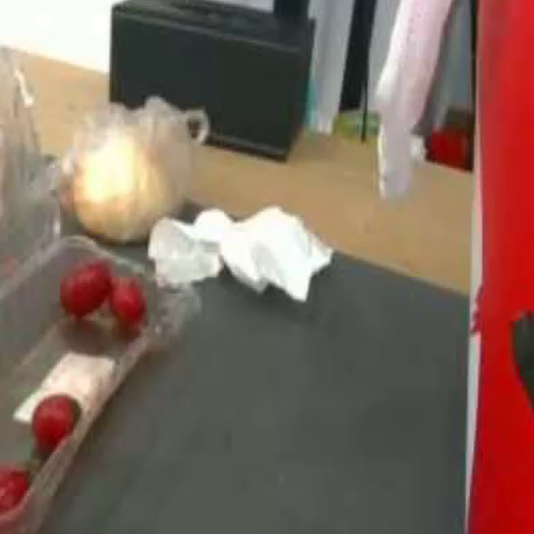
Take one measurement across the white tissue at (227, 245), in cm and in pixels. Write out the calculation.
True size: about 13.8 cm
Edge pixels: (150, 236), (329, 259)
Size in pixels = sqrt((329 - 150)^2 + (259 - 236)^2) = 180 px
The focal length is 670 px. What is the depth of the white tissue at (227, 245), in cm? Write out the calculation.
Distance from the camera = focal length * true size / size in pixels = 670 * 13.8 / 180 = 51.4 cm
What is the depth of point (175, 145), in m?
0.53
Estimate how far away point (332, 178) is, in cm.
67.1
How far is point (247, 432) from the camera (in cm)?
36.0
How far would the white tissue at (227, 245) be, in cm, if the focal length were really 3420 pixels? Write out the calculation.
Distance from the camera = focal length * true size / size in pixels = 3420 * 13.8 / 180 = 262.2 cm
